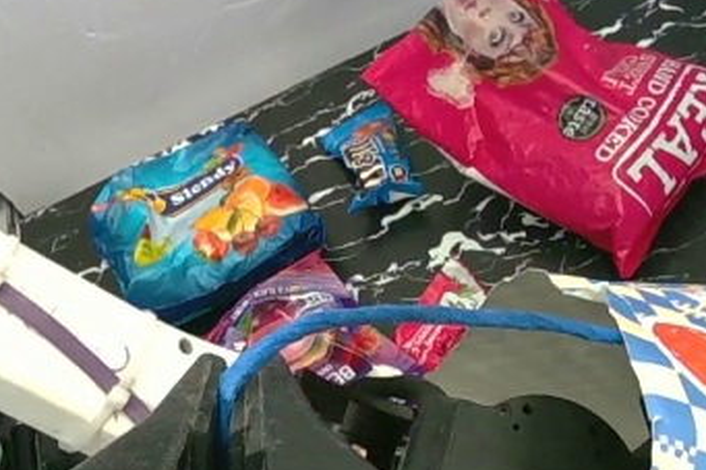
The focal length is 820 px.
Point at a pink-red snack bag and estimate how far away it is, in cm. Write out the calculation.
Location: (593, 131)
Endpoints: (433, 8), (692, 180)
Size in pixels = √((692 − 433)² + (180 − 8)²) = 311 px
Real size ≈ 21.6 cm
Distance = focal length × real size ÷ size in pixels = 820 × 21.6 ÷ 311 = 57.0 cm
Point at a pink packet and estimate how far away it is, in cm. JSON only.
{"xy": [454, 288], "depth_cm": 58.8}
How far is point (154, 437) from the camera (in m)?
0.10
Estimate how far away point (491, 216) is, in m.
0.62
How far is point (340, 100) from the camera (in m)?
0.75
